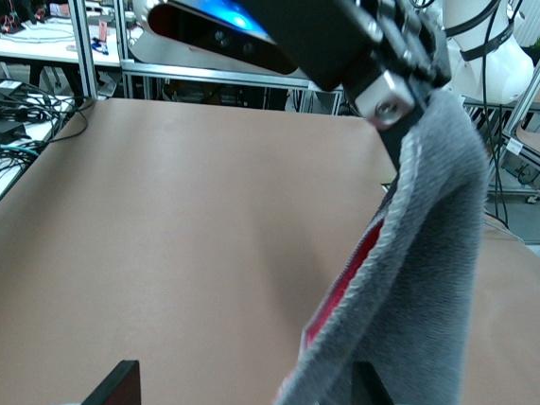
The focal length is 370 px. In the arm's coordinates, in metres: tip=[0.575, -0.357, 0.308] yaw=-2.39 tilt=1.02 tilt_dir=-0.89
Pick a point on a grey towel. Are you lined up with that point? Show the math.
Grey towel: at (394, 312)
Going straight down, the gripper lands: below the image
Error right in the image: about 0.071 m
Error up in the image: about 0.026 m
Image right, in the arm's axes = (cos(yaw), sin(yaw)) = (cos(-2.39), sin(-2.39)) = (-0.731, -0.683)
Image up, in the arm's axes = (-sin(yaw), cos(yaw)) = (0.683, -0.731)
Move = error right * image right + error up * image up = 0.071 * (-0.731, -0.683) + 0.026 * (0.683, -0.731) = (-0.034, -0.067) m
New position = tip + move = (0.575, -0.357) + (-0.034, -0.067) = (0.541, -0.424) m
Distance to move = sqrt((-0.034)^2 + (-0.067)^2) = 0.075 m
Lined up (within 0.02 m)? 0.075 >= 0.02, so no
